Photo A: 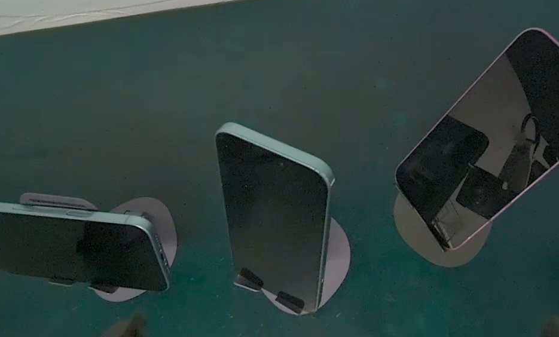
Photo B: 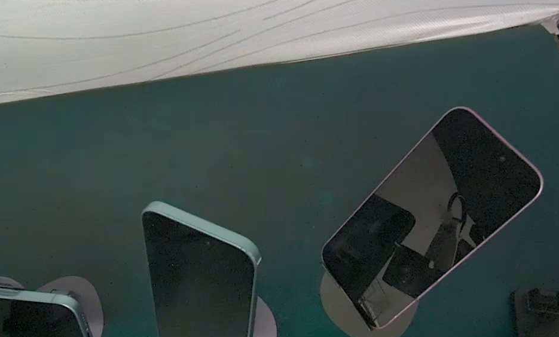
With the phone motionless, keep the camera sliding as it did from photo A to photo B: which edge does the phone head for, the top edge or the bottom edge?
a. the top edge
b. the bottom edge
b.
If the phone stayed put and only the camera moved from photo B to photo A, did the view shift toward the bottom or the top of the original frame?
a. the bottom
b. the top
a.
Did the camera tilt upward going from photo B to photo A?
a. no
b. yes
a.
